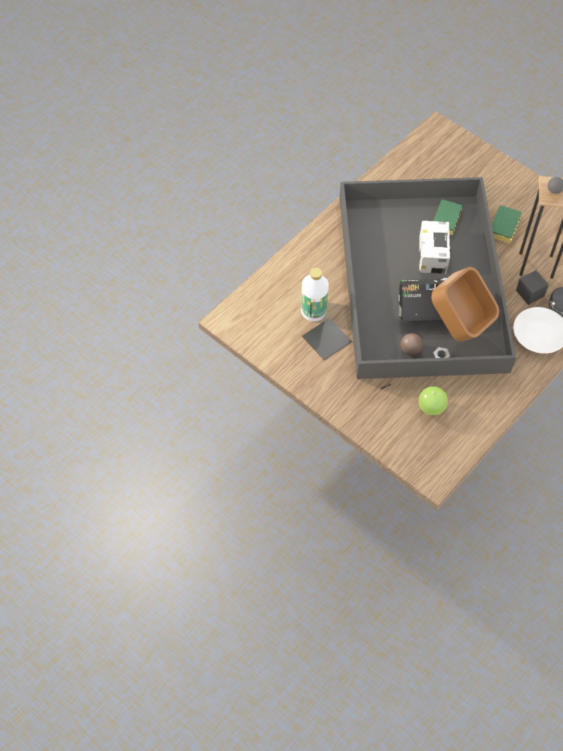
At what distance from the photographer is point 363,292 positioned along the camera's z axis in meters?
3.039

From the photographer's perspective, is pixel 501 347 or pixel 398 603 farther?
pixel 398 603

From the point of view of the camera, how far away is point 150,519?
3.395 m

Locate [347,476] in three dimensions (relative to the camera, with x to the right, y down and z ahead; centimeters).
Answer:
(20.3, 31.1, 347.4)

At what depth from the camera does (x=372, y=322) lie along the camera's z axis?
299.0cm

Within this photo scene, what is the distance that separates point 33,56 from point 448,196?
2.023 metres

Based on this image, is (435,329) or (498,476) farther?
(498,476)

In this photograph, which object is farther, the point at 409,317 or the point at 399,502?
the point at 399,502

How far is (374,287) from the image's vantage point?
304.8 centimetres

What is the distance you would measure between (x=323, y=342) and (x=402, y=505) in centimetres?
72.1

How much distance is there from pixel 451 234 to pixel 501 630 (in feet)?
3.732

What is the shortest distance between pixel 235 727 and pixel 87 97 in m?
2.448

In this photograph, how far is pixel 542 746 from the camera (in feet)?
10.025

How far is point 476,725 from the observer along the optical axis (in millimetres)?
3083

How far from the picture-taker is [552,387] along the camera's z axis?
3.644 meters

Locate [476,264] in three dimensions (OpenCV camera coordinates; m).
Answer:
(0.537, -0.305, 3.091)

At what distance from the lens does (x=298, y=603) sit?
10.697 ft
